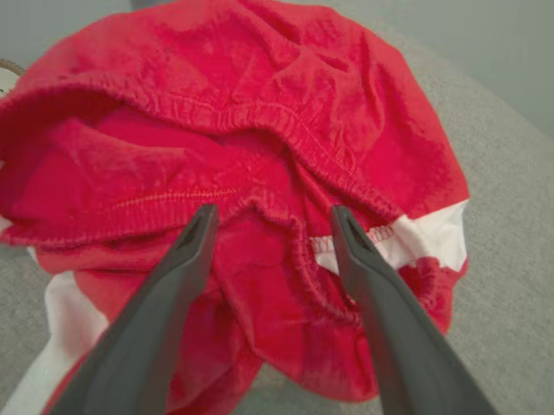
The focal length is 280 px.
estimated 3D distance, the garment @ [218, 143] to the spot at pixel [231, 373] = 8.9 centimetres
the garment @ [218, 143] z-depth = 11.7 centimetres
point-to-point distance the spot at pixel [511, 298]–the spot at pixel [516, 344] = 2.2 centimetres
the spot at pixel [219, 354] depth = 10.1 centimetres
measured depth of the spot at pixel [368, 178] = 12.7 centimetres
